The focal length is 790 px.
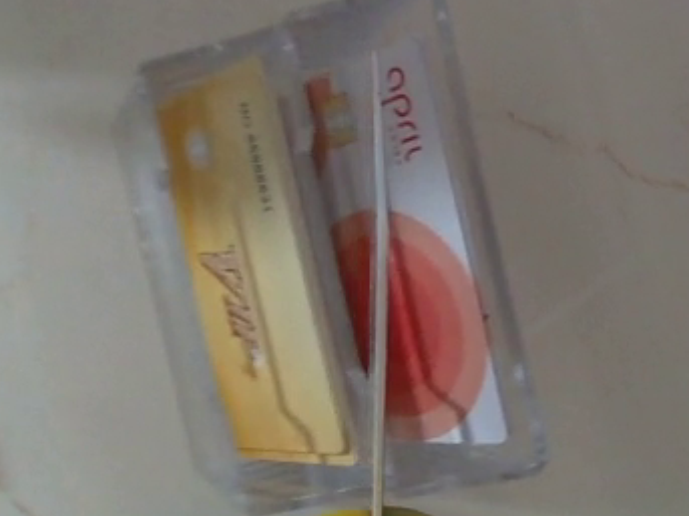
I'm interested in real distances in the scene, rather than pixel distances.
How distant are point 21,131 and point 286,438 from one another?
0.365 ft

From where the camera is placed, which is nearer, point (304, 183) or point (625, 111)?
point (304, 183)

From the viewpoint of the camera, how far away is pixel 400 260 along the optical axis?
0.552 ft

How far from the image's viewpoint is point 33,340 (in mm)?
218

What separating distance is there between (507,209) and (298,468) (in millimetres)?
92

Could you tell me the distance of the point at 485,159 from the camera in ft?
0.715

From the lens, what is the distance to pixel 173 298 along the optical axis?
218 mm

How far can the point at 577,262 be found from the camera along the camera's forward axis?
219mm

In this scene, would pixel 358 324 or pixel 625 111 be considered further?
pixel 625 111

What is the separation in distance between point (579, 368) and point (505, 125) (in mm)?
71

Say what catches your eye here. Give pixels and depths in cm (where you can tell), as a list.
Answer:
- clear plastic box (410, 229)
- yellow card (244, 288): 18.7 cm
- red-and-white card (434, 302): 16.6 cm

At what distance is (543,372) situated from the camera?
0.219 m

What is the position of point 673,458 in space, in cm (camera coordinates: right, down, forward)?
(9.4, 5.7, 22.0)

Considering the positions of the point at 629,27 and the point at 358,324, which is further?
the point at 629,27

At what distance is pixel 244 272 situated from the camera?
186mm

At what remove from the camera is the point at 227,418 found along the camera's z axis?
8.56 inches

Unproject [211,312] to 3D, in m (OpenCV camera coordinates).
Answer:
(-0.033, 0.014, 0.198)

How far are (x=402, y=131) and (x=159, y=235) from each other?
8.5cm
